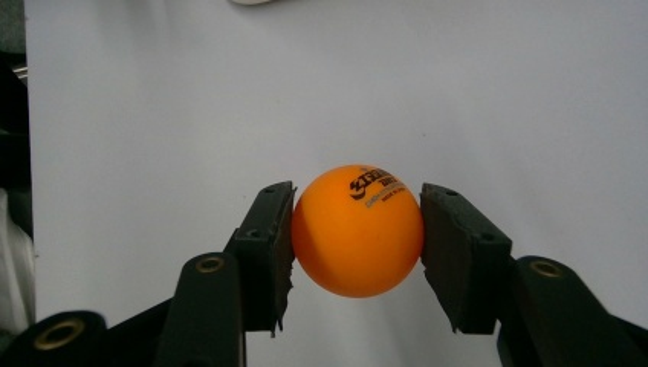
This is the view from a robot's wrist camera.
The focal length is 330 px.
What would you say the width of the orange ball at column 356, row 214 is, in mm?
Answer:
32 mm.
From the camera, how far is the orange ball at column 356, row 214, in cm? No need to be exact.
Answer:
7 cm.
